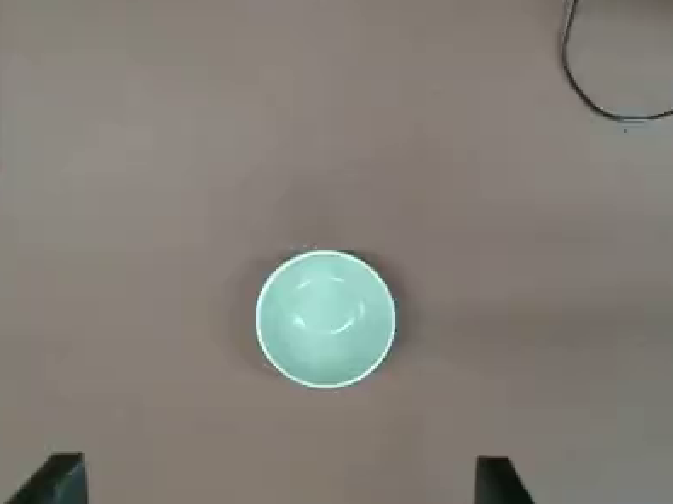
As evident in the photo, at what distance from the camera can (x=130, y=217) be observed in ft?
2.029

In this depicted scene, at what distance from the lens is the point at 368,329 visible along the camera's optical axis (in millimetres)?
601

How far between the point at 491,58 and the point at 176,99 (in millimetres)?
289

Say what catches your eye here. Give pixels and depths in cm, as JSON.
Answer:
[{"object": "small green bowl", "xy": [326, 320], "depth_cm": 61.2}]

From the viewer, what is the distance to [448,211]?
2.011 ft

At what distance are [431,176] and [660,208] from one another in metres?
0.210

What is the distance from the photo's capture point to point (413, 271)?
620 mm

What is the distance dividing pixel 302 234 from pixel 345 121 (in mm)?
111

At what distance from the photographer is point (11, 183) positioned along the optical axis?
617 millimetres

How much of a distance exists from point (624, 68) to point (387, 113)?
0.215 meters

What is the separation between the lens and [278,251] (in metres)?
0.620

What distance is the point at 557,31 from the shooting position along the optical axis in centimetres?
59.4

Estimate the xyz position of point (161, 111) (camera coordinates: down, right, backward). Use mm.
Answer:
(-130, -163, -608)

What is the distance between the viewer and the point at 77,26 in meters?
0.601

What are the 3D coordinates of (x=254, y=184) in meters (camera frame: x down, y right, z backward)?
(-0.063, -0.076, -0.614)
